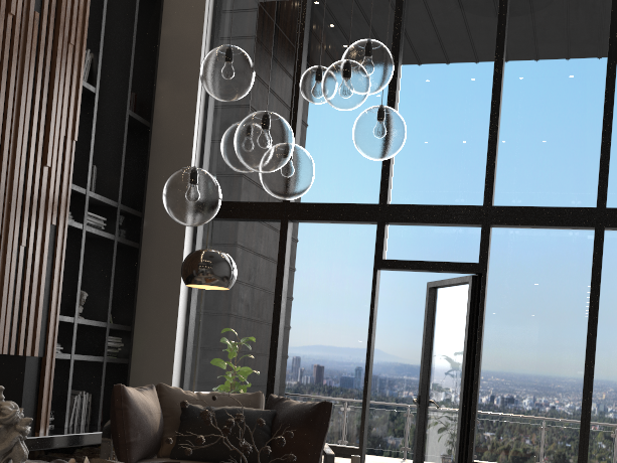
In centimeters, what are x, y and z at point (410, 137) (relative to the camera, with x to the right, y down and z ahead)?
(85, -78, 764)

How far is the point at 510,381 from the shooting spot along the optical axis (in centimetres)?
704

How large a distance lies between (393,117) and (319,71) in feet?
1.35

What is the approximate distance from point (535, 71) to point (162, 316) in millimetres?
3730

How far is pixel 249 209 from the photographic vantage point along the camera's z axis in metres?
7.84

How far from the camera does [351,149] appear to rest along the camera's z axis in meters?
7.78

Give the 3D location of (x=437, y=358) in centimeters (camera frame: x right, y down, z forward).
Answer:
(113, 112, 772)

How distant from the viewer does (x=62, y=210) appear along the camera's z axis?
640 cm

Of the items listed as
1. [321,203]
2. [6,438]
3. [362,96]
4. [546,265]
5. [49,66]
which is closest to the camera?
[6,438]

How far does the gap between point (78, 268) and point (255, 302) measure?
5.39 feet

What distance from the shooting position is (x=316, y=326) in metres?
7.58

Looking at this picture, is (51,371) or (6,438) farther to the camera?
(51,371)

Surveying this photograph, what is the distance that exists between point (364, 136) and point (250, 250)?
410cm

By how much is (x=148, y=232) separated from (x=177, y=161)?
2.23 ft

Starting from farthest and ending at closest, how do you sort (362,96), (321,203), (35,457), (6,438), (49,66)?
(321,203) → (35,457) → (49,66) → (362,96) → (6,438)

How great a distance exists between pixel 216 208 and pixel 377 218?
4045 millimetres

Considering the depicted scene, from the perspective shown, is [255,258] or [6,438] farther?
[255,258]

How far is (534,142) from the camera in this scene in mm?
7336

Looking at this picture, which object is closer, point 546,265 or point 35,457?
point 35,457

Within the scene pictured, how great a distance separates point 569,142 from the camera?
7259 millimetres

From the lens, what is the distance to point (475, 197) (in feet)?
24.3

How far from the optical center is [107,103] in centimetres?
769

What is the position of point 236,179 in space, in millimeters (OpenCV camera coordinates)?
(-657, -460, 8046)
